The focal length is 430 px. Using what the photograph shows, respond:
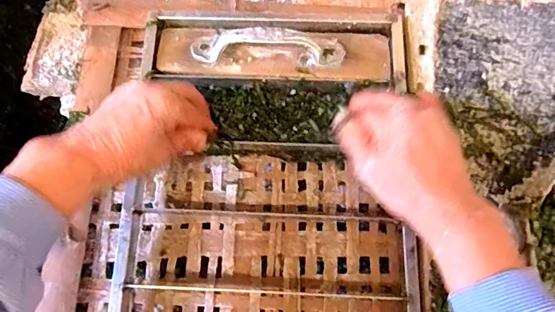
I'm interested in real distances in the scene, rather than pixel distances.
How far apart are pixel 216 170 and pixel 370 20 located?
208 millimetres

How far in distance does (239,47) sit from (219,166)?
0.116 meters

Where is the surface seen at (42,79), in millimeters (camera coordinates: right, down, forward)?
(-245, -79, 449)

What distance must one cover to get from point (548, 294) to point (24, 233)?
312mm

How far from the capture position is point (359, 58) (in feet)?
1.351

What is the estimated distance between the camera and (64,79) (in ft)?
1.490

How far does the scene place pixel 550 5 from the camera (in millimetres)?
441

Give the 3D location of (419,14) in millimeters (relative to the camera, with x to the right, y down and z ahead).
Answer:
(139, -139, 429)

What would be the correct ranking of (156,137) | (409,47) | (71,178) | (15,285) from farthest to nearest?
1. (409,47)
2. (156,137)
3. (71,178)
4. (15,285)

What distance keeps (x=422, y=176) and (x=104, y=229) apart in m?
0.276

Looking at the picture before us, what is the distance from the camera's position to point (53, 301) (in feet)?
1.187

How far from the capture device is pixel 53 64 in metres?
0.461

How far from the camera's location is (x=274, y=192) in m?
0.401

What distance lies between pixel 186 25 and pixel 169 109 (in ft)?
0.487

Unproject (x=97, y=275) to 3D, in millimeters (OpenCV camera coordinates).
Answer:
(-158, 105, 377)

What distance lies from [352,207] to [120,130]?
211mm

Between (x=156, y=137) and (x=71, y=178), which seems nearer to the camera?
(x=71, y=178)

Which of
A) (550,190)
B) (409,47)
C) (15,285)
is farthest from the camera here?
(409,47)

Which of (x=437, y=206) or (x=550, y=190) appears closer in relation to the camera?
(x=437, y=206)

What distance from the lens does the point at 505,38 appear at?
16.81 inches

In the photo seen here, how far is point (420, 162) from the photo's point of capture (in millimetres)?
299

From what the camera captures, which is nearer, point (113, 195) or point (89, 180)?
point (89, 180)

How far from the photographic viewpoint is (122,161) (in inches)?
12.06
